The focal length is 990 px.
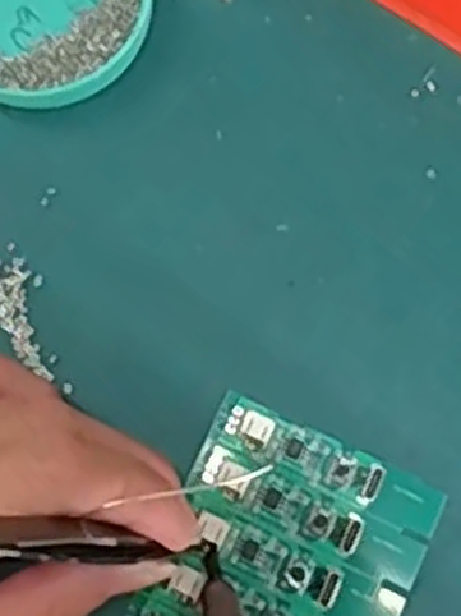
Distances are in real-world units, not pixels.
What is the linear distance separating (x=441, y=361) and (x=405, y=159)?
0.059 meters

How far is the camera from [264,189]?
0.928ft

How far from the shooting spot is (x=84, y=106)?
0.945 feet

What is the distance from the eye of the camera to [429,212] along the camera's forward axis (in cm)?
28.0

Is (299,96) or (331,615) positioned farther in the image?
(299,96)

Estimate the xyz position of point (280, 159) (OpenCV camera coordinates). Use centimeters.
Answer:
(1.5, -4.4, 28.5)

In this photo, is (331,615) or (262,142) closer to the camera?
(331,615)

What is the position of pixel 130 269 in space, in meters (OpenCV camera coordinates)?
(-0.028, -0.011, 0.280)

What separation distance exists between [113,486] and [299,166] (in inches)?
4.56

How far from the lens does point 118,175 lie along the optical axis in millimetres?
285

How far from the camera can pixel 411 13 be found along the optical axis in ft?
0.929

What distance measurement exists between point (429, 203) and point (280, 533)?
100mm

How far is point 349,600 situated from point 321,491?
0.091ft

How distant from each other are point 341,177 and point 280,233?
25 millimetres

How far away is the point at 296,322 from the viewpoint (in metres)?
0.275

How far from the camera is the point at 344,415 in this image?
27.1 cm

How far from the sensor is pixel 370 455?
0.876 ft

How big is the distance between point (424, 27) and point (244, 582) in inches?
6.43

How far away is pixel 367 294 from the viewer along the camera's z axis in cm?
27.6

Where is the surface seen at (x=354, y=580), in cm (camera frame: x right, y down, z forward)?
(3.2, 7.0, 26.2)
